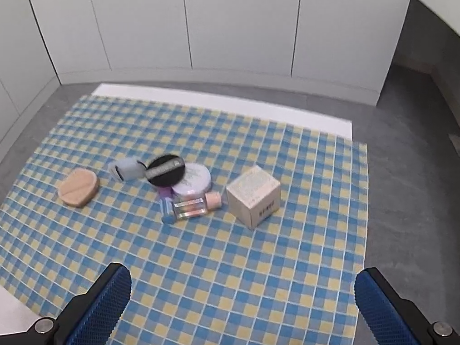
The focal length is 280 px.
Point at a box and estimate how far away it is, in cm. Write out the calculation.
Location: (253, 194)
Opposite edges: (238, 177), (269, 215)
Size in the image = √((269 - 238)² + (215 - 177)²) = 49 px
Real size ≈ 6.1 cm
Depth = focal length × real size / size in the image = 280 × 6.1 / 49 = 34.9 cm
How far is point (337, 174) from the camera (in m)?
0.401
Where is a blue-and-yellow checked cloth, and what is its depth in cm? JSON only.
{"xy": [238, 317], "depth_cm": 28.7}
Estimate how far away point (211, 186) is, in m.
0.389
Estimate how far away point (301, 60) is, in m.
1.119
